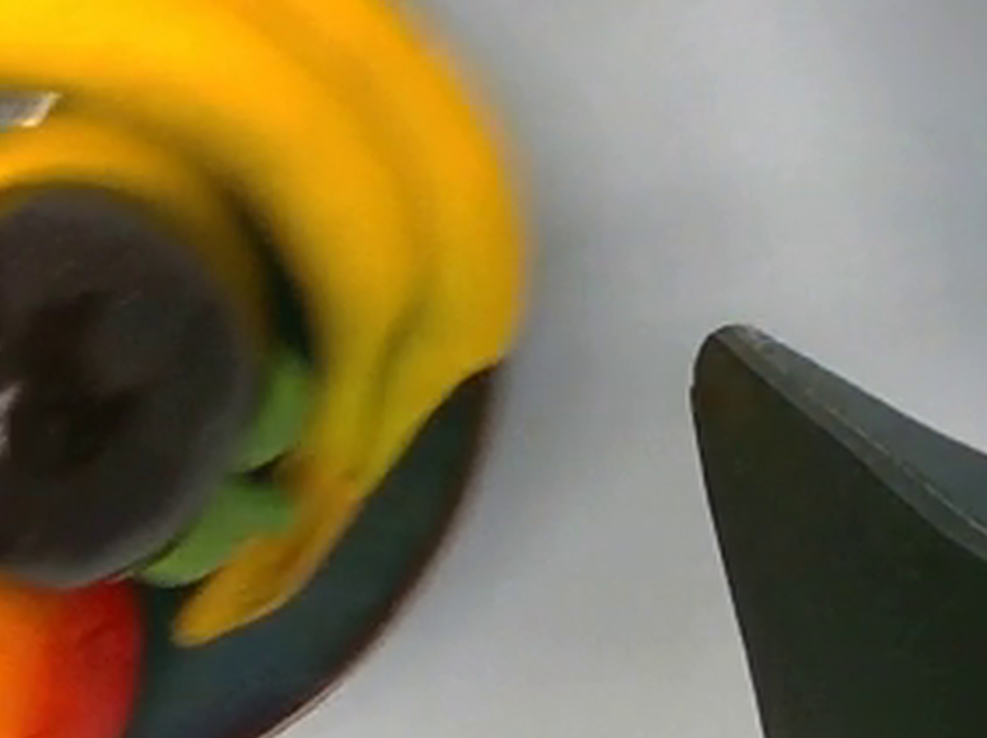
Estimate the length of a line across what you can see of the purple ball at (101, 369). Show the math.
True size ≈ 6.0 cm
Edges: (79, 186), (127, 571)
Apparent size = sqrt((127 - 79)^2 + (571 - 186)^2) = 388 px
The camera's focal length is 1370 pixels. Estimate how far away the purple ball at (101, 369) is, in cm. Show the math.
Depth = focal length * true size / apparent size = 1370 * 6.0 / 388 = 21.2 cm
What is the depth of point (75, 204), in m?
0.215
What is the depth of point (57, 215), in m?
0.213
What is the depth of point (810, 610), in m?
0.116
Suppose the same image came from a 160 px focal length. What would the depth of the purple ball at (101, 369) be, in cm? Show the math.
Depth = focal length * true size / apparent size = 160 * 6.0 / 388 = 2.5 cm
